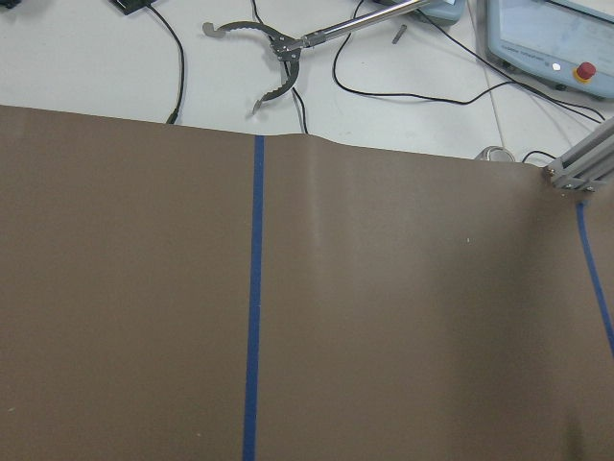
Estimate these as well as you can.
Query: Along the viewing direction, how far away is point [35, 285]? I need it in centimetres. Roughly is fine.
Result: 38 cm
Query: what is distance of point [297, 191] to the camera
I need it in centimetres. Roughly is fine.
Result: 47 cm
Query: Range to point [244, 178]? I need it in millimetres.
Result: 465 mm
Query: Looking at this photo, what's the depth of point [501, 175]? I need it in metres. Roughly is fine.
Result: 0.55 m
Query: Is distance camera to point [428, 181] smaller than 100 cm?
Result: Yes
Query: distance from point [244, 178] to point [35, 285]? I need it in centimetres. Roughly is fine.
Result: 21 cm
